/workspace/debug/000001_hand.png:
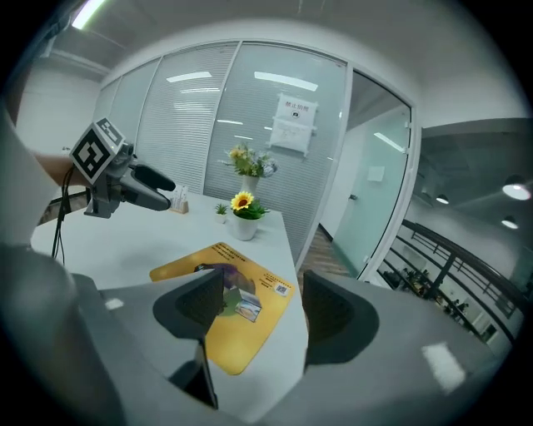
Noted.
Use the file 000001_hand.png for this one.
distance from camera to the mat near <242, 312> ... 20.7 centimeters
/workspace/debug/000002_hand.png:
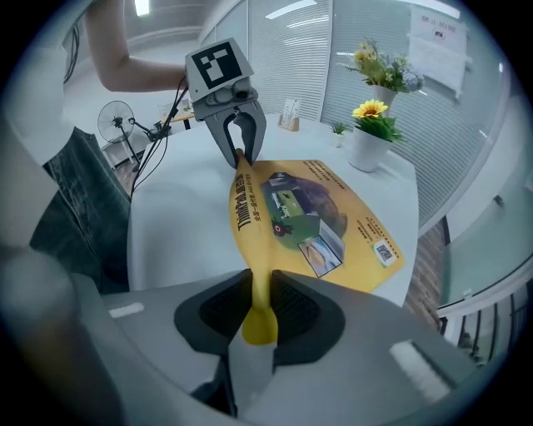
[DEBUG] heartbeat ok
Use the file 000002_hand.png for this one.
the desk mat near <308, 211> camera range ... 18.0 centimeters
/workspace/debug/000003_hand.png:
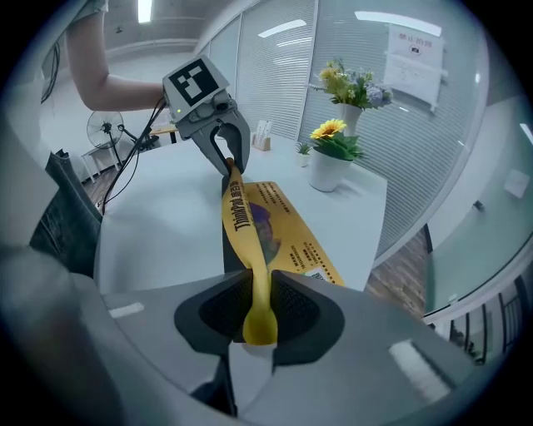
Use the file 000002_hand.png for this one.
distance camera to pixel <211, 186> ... 22.3 centimeters
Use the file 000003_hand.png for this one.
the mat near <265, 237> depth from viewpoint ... 19.5 centimeters
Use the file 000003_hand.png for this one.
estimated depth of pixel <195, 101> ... 13.1 centimeters
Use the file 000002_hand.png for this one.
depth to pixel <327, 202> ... 19.5 centimeters
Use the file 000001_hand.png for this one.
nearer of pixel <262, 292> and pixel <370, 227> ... pixel <262, 292>
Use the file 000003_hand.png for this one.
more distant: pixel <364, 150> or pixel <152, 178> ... pixel <364, 150>
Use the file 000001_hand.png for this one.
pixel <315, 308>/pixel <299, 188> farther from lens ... pixel <299, 188>
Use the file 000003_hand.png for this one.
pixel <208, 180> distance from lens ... 31.2 centimeters
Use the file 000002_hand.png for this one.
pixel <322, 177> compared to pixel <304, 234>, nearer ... pixel <304, 234>
